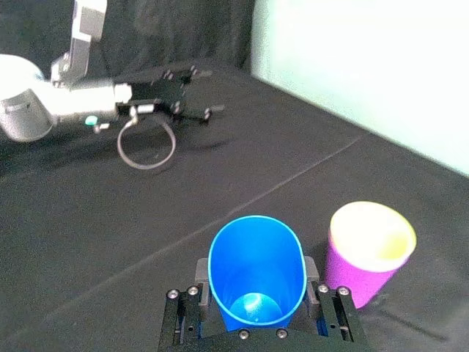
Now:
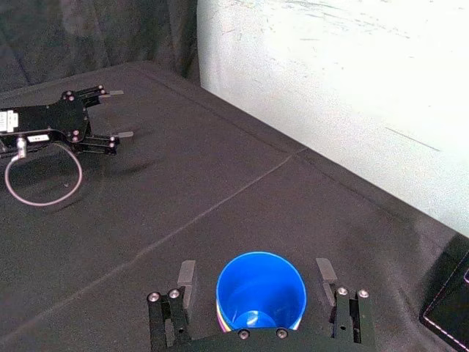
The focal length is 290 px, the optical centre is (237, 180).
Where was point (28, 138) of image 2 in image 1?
[138, 108]
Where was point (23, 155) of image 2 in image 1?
[135, 122]
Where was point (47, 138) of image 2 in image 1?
[151, 109]
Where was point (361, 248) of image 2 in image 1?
[435, 215]
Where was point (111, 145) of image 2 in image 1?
[206, 116]
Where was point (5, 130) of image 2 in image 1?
[123, 101]
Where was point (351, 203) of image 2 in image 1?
[420, 178]
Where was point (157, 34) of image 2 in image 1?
[217, 33]
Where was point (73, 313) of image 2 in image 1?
[181, 252]
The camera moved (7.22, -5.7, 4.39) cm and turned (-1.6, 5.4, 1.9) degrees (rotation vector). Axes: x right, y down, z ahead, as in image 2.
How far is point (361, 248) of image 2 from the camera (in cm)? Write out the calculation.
Same point in image 1: (435, 215)
Lens distortion: small
Without the rotation = (435, 215) rotated by (1.6, -5.4, -1.9) degrees = (398, 199)
Parallax in y = 199 - 248 = -49 px
Pixels from centre = 199 - 180 = 19 px
Depth = (focal length * move down - pixels from centre * move ahead) / parallax = (290 * (-5.7) - 19 * 4.39) / (-49) = (-1653 - 83.41) / (-49) = -1736.41 / (-49) = 35.4 cm
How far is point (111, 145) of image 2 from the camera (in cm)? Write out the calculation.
Same point in image 1: (206, 116)
Lens distortion: small
Without the rotation = (206, 116) rotated by (1.6, -5.4, -1.9) degrees = (175, 108)
Parallax in x = 175 - 111 = 64 px
Pixels from centre = 175 - 237 = -62 px
Depth = (focal length * move right - pixels from centre * move ahead) / parallax = (290 * 7.22 - (-62) * 4.39) / 64 = (2093.8 - (-272.18)) / 64 = 2365.98 / 64 = 37.0 cm
